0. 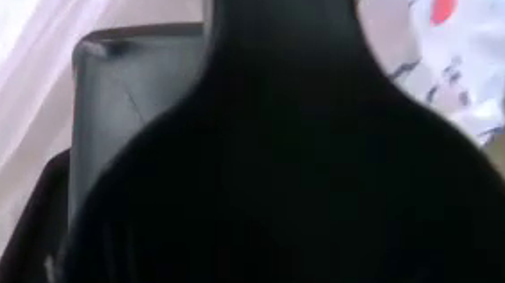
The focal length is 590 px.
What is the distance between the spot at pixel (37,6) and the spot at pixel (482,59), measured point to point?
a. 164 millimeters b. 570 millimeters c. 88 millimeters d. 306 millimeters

a

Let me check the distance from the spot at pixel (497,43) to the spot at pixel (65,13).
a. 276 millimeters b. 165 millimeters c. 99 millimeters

b

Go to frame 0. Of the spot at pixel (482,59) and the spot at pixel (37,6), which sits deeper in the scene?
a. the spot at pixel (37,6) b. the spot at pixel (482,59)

a

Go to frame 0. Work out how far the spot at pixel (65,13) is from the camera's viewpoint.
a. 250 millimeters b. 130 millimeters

a

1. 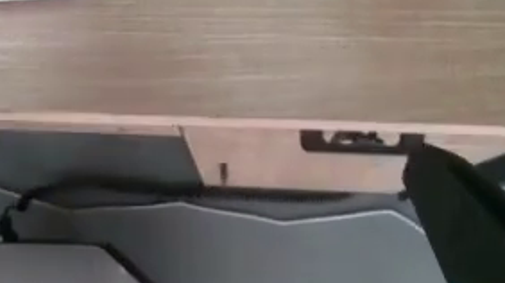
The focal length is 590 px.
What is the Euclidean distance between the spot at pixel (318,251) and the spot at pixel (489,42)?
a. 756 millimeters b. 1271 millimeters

a

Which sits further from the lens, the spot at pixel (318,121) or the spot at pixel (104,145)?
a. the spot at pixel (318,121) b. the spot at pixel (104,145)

b

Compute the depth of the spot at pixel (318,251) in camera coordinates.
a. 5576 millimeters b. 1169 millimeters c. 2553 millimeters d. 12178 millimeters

b

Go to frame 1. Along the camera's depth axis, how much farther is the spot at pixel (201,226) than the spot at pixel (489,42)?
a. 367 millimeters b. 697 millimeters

b

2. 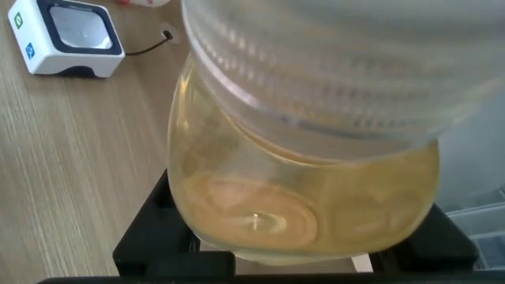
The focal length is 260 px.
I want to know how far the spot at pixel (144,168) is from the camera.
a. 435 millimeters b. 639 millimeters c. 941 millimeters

a

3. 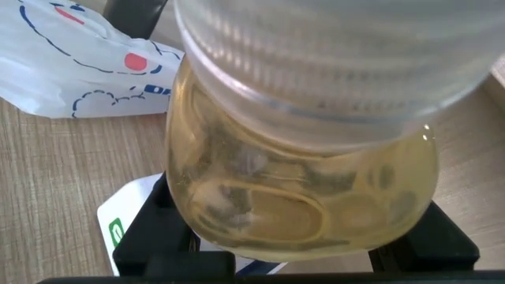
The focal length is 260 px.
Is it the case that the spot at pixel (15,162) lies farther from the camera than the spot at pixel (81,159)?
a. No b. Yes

a

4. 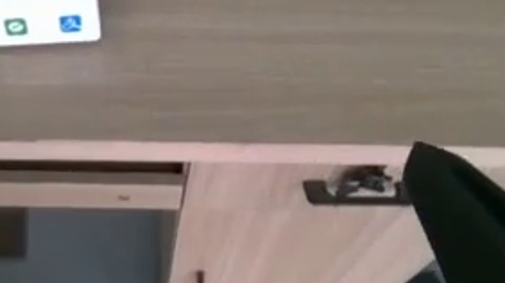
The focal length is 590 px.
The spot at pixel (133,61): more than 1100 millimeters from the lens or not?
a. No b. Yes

a

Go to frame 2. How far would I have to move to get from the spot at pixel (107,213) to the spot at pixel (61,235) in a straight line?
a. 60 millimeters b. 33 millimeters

a

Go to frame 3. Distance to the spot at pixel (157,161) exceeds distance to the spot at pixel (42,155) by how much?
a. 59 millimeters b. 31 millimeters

a

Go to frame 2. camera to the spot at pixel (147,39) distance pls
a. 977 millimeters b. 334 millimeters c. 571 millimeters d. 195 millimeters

c

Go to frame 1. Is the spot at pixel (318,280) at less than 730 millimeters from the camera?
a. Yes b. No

b

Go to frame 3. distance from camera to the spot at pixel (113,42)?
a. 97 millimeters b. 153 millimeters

b

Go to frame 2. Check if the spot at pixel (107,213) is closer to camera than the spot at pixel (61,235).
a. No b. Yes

a

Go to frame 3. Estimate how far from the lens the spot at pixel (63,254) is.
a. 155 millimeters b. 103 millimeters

a

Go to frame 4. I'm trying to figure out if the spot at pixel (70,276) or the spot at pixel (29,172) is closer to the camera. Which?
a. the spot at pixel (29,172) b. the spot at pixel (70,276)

a

